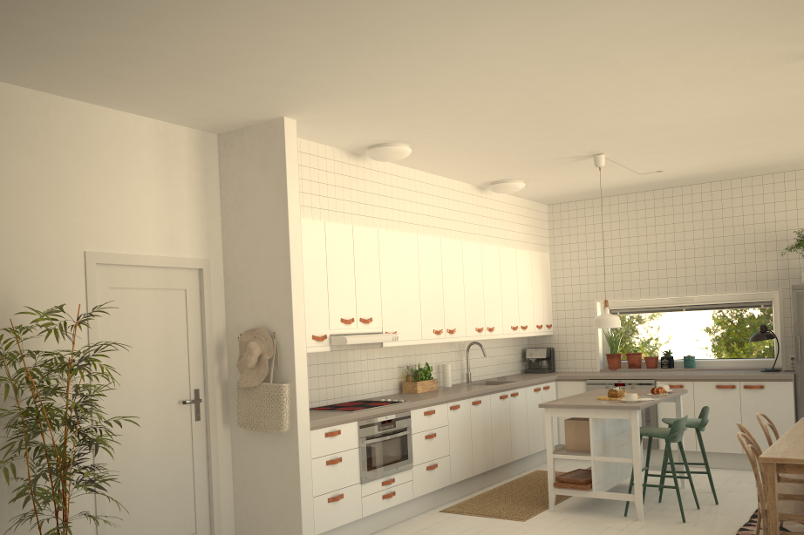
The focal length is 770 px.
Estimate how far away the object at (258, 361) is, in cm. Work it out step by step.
Edge pixels: (257, 327), (252, 387)
True size ≈ 39.1 cm
Size in pixels = √((257 - 252)² + (387 - 327)²) = 60 px
Depth = focal length × true size / size in pixels = 770 × 39.1 / 60 = 501.8 cm
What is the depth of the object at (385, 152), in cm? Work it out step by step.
Edge pixels: (365, 152), (411, 152)
True size ≈ 35.5 cm
Size in pixels = 411 - 365 = 46 px
Depth = focal length × true size / size in pixels = 770 × 35.5 / 46 = 594.2 cm
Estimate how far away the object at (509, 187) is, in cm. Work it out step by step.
Edge pixels: (488, 186), (524, 186)
True size ≈ 36.0 cm
Size in pixels = 524 - 488 = 36 px
Depth = focal length × true size / size in pixels = 770 × 36.0 / 36 = 770.0 cm
